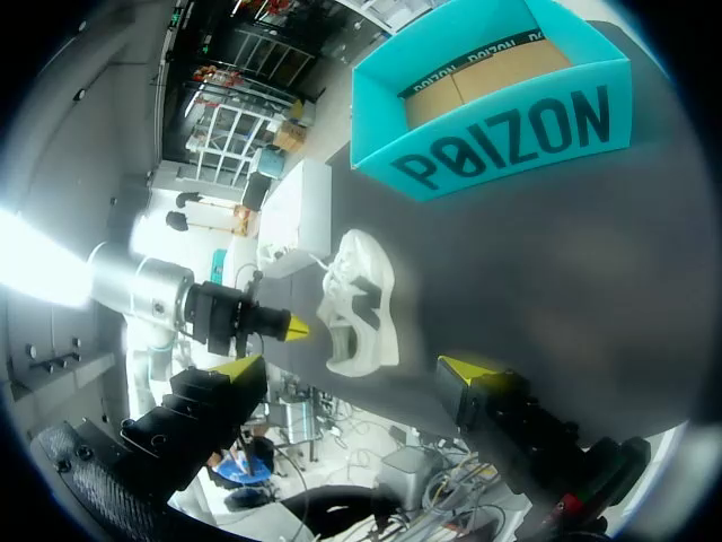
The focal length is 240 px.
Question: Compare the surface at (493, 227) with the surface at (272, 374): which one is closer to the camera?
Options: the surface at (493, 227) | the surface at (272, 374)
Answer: the surface at (493, 227)

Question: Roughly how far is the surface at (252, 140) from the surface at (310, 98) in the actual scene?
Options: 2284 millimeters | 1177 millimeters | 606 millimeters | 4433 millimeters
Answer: 1177 millimeters

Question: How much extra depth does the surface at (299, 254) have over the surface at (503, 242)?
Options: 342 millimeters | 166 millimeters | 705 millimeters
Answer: 342 millimeters

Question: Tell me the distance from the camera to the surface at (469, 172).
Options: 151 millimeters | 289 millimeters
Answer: 289 millimeters

